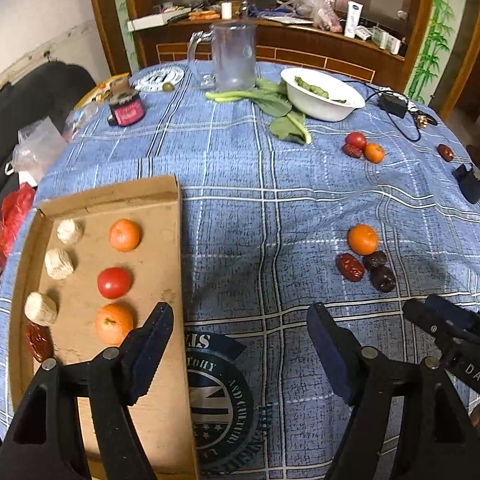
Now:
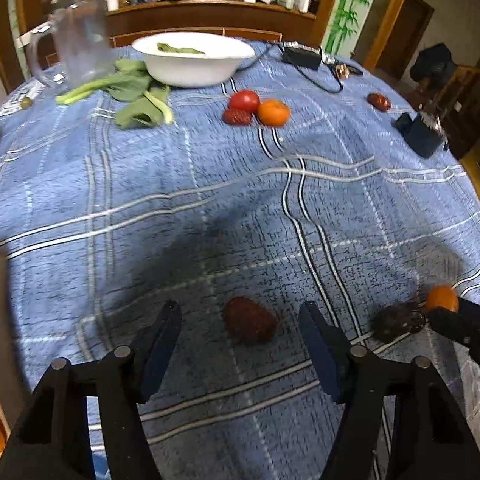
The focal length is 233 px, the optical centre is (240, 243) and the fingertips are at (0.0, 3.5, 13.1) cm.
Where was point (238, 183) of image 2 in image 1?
[354, 194]
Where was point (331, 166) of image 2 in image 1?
[405, 196]
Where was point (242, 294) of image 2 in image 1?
[351, 253]
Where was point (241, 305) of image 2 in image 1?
[349, 259]
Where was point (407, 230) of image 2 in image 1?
[445, 246]
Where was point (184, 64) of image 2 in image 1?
[317, 102]
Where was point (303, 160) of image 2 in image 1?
[391, 188]
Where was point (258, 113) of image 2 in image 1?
[365, 151]
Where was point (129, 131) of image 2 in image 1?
[285, 142]
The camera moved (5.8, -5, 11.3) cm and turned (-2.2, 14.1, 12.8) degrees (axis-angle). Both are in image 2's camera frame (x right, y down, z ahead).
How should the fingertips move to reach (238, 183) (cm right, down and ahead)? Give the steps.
Match in image 1: (354, 194)
Lens distortion: too large to triangulate
Depth ≈ 15.8 cm
Right of the camera = (x − centre x) × depth ÷ focal length = (238 − 240) × 15.8 ÷ 233 = -0.1 cm
Down from the camera = (y − centre y) × depth ÷ focal length = (183 − 243) × 15.8 ÷ 233 = -4.1 cm
From the fingertips = (right, down, depth) − fingertips = (-0.1, -4.1, 15.8) − (0.0, 3.5, 13.1) = (-0.1, -7.6, 2.7) cm
Between the fingers? no
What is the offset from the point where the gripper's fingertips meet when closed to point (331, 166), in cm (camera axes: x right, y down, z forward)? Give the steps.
Match in image 1: (405, 196)
Lens distortion: too large to triangulate
Depth ≈ 19.1 cm
Right of the camera ≈ 8.2 cm
Down from the camera ≈ -6.9 cm
From the fingertips = (right, down, depth) − fingertips = (8.2, -6.9, 19.1) − (0.0, 3.5, 13.1) = (8.2, -10.4, 6.0) cm
Between the fingers? no
